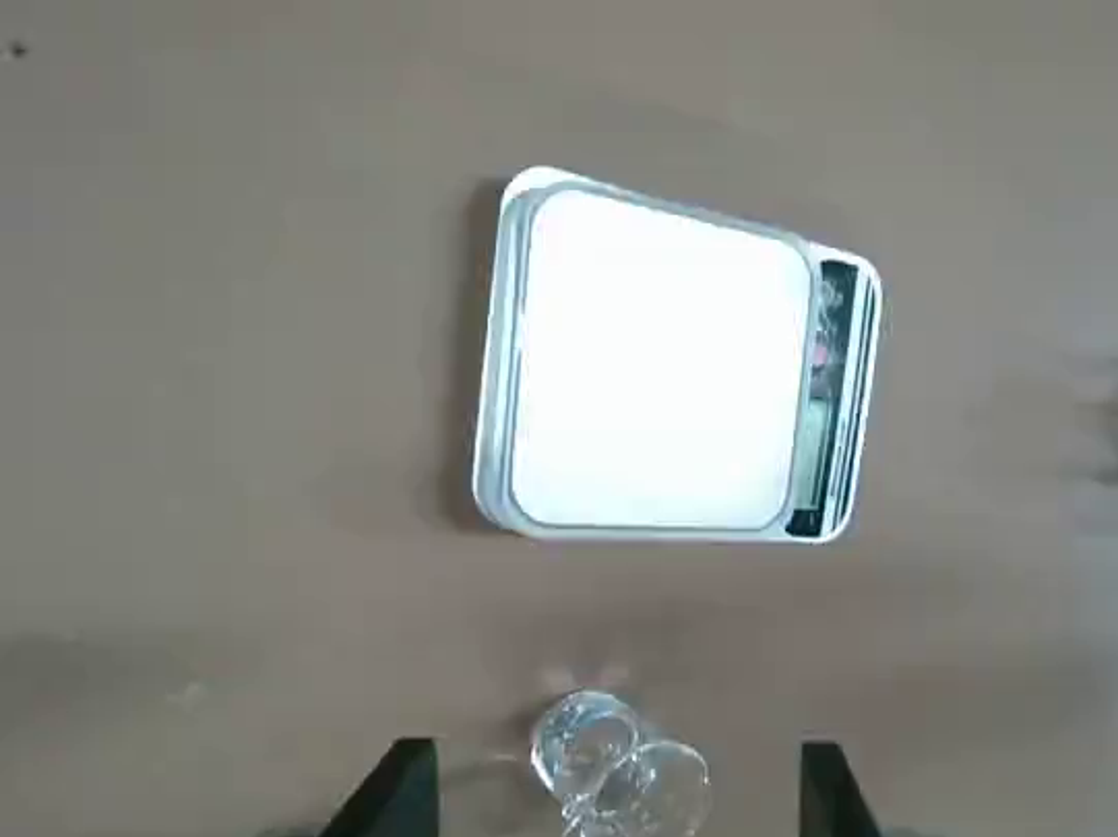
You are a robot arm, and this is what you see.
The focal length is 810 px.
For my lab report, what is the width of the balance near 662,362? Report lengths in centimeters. 14.3
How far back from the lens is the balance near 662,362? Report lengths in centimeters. 34.3
